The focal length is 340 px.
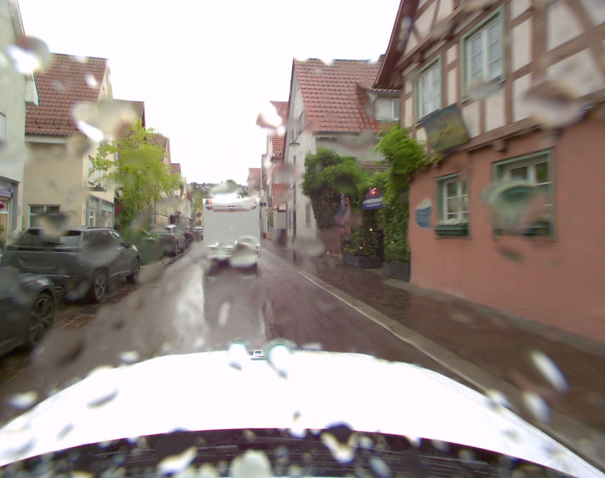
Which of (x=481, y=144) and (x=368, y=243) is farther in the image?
(x=368, y=243)

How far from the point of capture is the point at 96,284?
20.2ft

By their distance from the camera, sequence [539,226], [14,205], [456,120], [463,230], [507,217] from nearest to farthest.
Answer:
[539,226]
[507,217]
[456,120]
[463,230]
[14,205]

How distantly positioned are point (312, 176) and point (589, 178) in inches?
379

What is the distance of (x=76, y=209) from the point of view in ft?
51.7

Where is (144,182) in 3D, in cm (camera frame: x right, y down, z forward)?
(-650, -227, 1313)

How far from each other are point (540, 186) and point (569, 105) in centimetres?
131

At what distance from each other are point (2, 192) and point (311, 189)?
1106 centimetres

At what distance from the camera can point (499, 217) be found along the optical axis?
6160 millimetres

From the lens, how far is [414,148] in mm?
8104

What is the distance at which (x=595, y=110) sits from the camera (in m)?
4.66

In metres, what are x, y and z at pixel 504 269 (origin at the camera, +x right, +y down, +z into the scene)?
(3.32, 0.49, 6.28)

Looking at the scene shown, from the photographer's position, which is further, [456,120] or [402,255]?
[402,255]

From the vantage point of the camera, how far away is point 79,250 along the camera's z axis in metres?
5.98

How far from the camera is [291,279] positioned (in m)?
9.95

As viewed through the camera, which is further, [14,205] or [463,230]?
[14,205]

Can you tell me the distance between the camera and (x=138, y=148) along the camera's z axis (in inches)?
497

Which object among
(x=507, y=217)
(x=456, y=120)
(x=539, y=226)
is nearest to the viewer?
(x=539, y=226)

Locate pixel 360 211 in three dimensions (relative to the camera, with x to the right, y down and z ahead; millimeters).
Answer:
(1868, -939, 11866)

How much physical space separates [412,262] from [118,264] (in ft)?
23.6

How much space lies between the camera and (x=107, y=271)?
6880 millimetres

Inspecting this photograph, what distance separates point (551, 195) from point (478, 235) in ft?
5.07

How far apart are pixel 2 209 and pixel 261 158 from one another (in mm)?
38967
